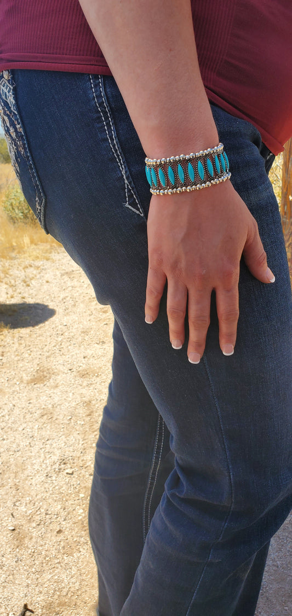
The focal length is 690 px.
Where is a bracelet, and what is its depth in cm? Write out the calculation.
Position in the image: (188, 171)
Edge pixels: (147, 179), (228, 163)
Size in the image = √((228 − 147)² + (179 − 163)²) = 83 px
Physical size ≈ 6.5 cm
Depth = focal length × physical size / size in the image = 690 × 6.5 / 83 = 54.0 cm
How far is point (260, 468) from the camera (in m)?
0.61
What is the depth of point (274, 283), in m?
0.60
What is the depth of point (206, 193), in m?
0.55
